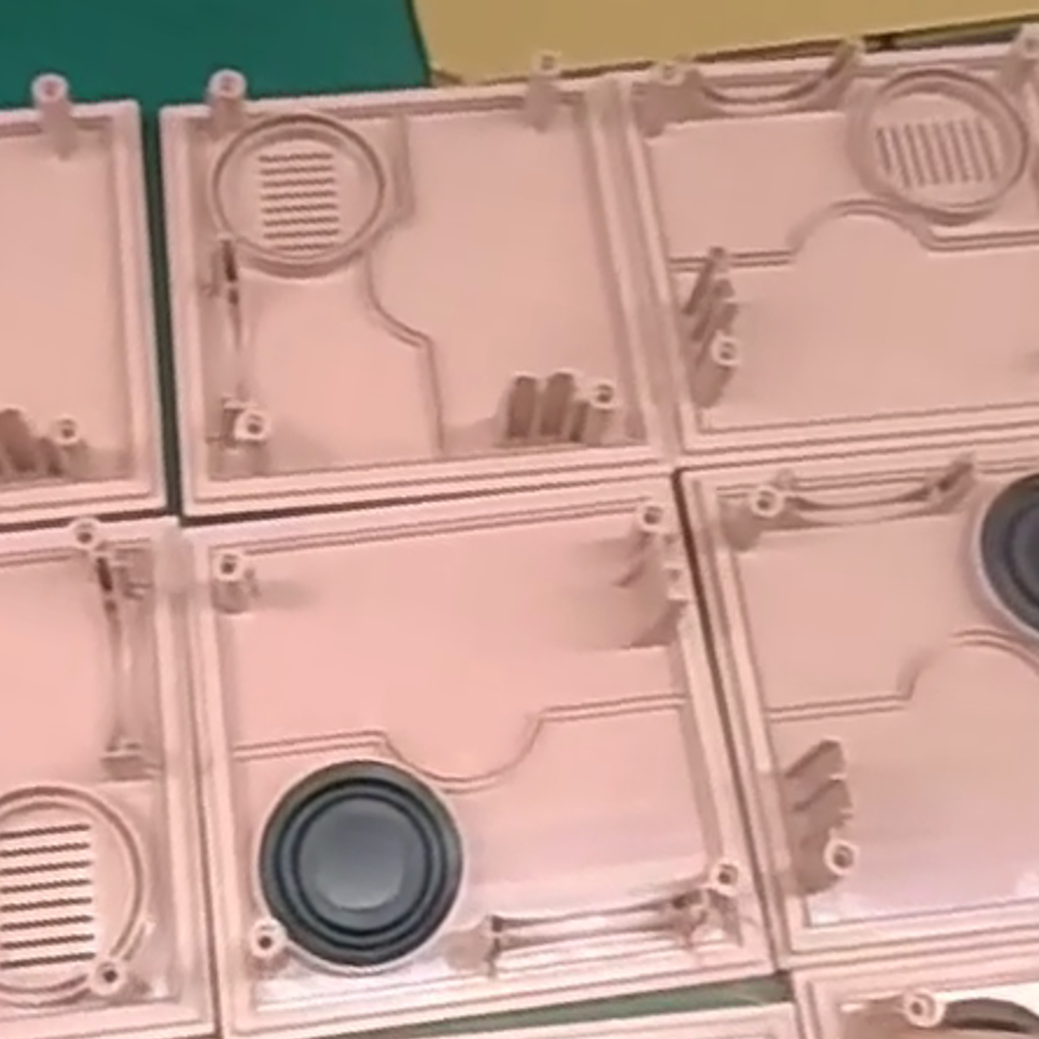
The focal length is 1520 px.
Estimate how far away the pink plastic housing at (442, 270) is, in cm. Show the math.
Edges: (172, 296), (637, 296)
Physical span ≈ 10.5 cm
Span in pixels = 637 - 172 = 465 px
Depth = focal length * physical span / span in pixels = 1520 * 10.5 / 465 = 34.3 cm
